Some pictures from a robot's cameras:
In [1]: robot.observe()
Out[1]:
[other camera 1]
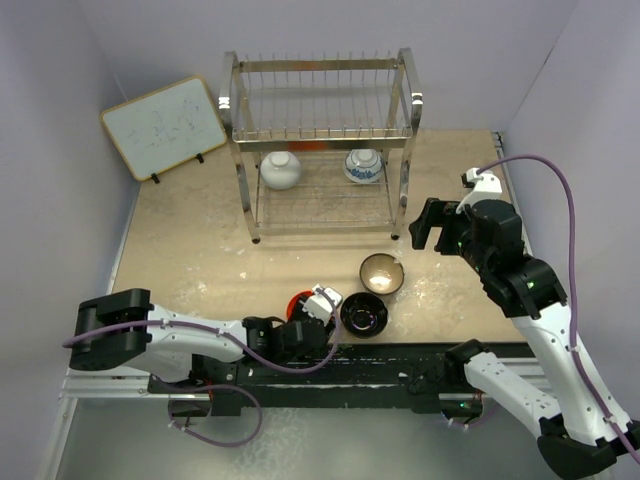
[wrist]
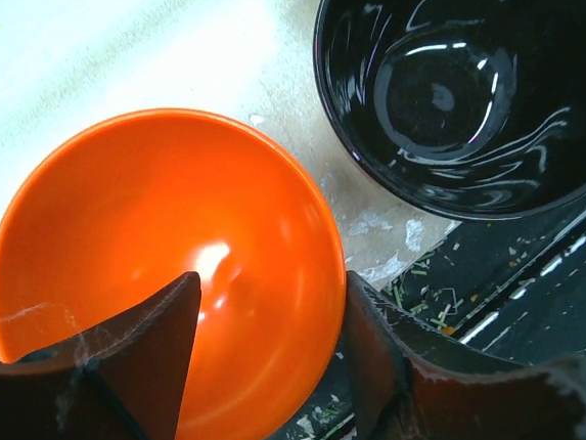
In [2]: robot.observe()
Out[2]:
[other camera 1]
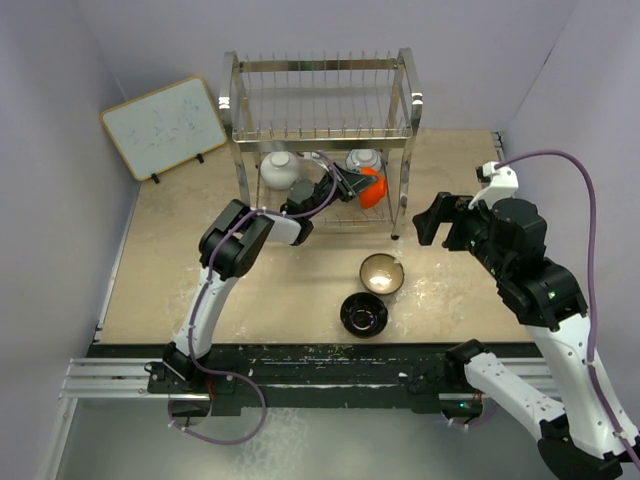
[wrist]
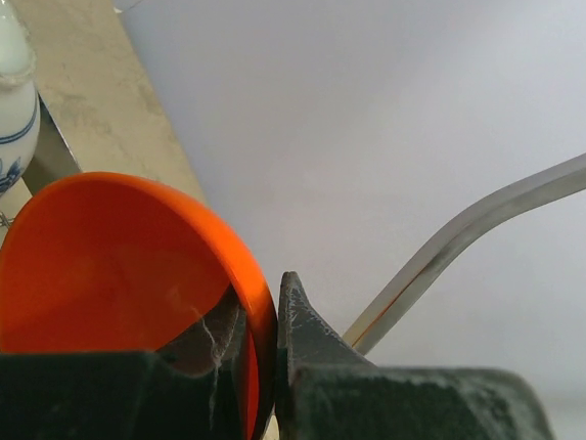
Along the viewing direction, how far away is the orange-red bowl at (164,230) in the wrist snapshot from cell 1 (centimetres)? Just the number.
15.9
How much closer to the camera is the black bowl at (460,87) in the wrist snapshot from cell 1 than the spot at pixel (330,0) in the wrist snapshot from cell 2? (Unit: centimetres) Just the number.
38.5
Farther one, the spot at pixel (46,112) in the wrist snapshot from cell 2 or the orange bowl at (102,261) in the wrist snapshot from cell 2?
spot at pixel (46,112) in the wrist snapshot from cell 2
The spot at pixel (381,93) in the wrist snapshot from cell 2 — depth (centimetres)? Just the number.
57.3
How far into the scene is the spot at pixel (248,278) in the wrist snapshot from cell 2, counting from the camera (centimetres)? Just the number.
11.1
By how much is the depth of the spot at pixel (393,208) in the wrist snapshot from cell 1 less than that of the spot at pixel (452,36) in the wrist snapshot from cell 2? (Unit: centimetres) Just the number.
36.8
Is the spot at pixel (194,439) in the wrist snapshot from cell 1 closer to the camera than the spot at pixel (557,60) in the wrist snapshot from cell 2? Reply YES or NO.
YES
